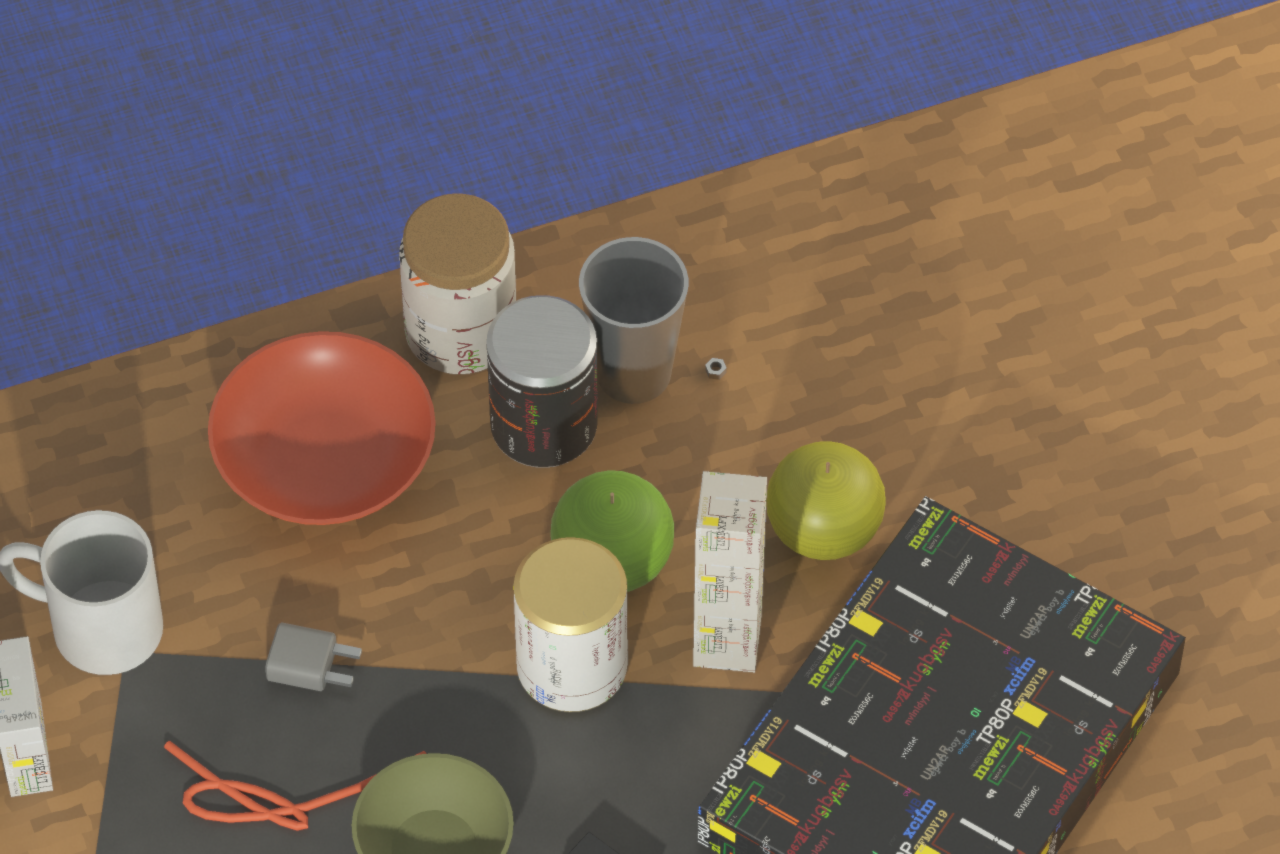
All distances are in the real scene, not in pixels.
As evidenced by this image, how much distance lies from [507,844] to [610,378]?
0.371m

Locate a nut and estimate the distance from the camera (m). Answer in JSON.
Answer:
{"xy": [715, 364], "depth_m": 3.530}

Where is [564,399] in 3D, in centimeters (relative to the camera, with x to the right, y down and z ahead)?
(-5.1, -1.9, 341.6)

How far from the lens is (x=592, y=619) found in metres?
3.294

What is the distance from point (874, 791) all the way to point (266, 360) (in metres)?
0.538

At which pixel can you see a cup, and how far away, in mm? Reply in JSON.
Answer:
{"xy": [634, 315], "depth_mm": 3516}

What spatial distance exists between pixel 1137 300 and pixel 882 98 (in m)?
0.955

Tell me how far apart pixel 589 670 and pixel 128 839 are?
12.69 inches

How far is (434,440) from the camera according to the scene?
3499 mm

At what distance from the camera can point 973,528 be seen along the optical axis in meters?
3.401

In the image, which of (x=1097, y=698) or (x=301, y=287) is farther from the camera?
(x=301, y=287)

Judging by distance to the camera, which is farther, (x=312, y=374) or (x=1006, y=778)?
(x=312, y=374)

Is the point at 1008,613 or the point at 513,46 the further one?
the point at 513,46

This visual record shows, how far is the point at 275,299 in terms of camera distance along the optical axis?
437.1 centimetres

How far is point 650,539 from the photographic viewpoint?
11.097 feet

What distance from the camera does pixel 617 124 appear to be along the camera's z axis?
14.667ft

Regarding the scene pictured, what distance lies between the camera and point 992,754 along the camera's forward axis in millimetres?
3309

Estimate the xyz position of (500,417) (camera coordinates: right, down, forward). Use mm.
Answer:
(-95, -6, 3454)

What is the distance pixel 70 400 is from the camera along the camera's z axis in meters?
3.517
